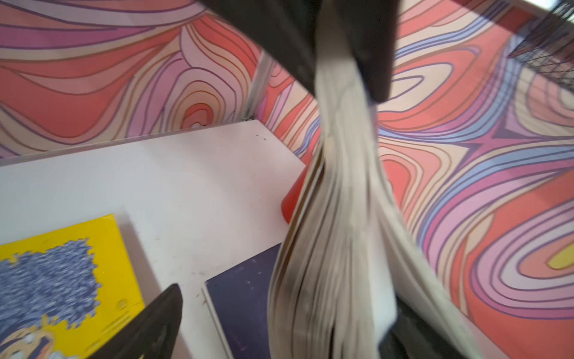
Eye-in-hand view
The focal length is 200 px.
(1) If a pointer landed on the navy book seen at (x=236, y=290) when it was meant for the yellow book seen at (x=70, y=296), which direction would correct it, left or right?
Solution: left
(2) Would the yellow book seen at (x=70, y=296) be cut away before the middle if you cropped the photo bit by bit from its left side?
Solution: yes
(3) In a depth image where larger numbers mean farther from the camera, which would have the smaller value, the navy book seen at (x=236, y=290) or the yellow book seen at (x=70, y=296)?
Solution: the yellow book
